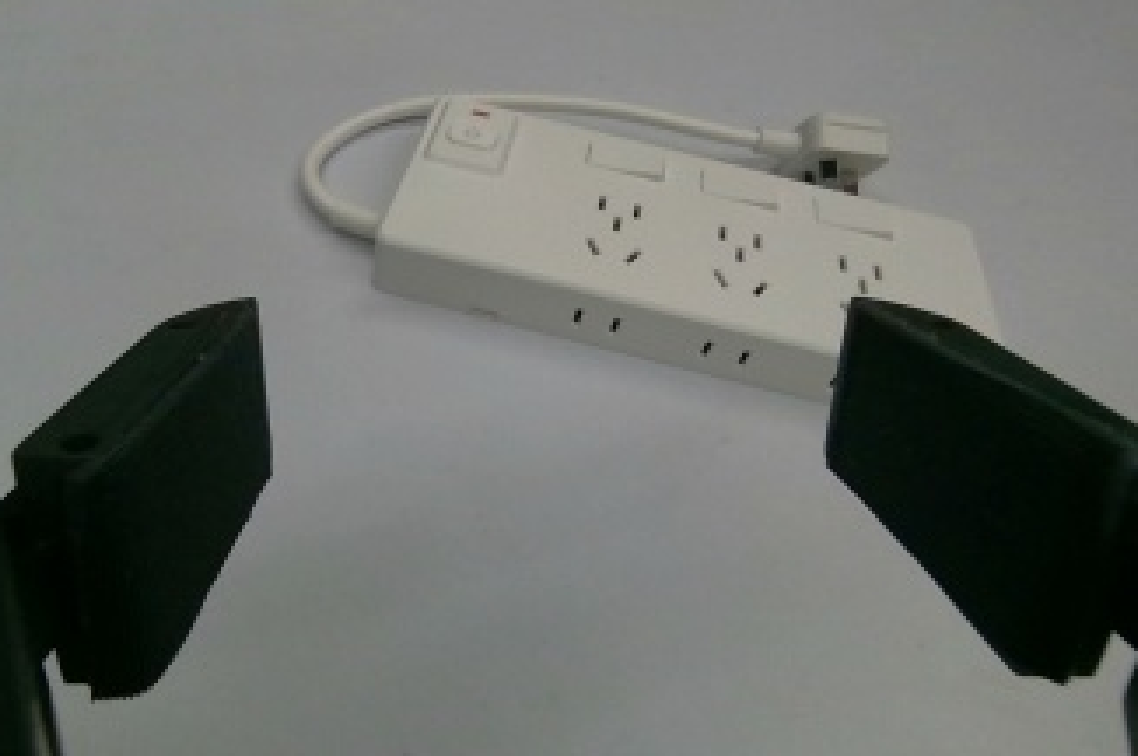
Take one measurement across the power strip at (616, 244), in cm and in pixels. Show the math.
True span ≈ 23.2 cm
Edges: (341, 228), (977, 266)
Span in the image = √((977 - 341)² + (266 - 228)²) = 637 px
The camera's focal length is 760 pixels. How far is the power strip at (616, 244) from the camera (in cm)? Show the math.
Depth = focal length · true span / span in the image = 760 · 23.2 / 637 = 27.7 cm
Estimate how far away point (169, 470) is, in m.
0.077
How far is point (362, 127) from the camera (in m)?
0.312
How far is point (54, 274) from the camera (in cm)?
24.9
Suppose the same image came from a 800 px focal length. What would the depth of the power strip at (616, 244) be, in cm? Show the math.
Depth = focal length · true span / span in the image = 800 · 23.2 / 637 = 29.1 cm
